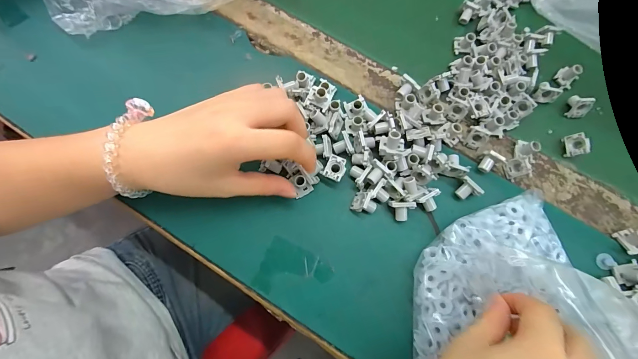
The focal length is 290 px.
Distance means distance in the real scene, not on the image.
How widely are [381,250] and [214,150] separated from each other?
161 millimetres

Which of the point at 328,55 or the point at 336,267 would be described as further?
the point at 328,55

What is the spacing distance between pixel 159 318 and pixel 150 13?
345 mm

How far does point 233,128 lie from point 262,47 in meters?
0.15

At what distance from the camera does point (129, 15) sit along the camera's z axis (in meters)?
0.31

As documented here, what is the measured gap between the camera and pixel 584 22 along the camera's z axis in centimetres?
32.4

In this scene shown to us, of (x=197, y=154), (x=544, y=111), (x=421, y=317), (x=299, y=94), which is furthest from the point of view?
(x=544, y=111)

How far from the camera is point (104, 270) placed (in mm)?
370

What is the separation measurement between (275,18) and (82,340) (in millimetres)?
341

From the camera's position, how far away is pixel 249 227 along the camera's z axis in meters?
0.26

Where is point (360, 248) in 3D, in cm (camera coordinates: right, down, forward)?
(3.6, 6.0, 25.6)

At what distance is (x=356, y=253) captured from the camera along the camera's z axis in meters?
0.26

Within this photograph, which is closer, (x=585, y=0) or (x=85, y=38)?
(x=85, y=38)

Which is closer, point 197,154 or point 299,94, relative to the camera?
point 197,154

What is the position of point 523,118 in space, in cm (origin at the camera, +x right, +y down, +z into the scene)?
(20.5, -6.1, 29.3)

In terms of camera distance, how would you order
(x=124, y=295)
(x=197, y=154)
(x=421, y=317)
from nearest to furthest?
(x=197, y=154) → (x=421, y=317) → (x=124, y=295)

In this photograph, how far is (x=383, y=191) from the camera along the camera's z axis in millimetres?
255

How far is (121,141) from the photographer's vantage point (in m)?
0.20

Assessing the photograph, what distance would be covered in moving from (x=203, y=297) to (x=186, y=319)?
0.105 feet

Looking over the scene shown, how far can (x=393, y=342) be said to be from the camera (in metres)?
0.24

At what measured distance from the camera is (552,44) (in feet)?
1.02

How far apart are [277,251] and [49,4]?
351 mm

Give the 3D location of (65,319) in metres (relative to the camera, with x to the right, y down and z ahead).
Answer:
(-0.202, 0.112, 0.233)
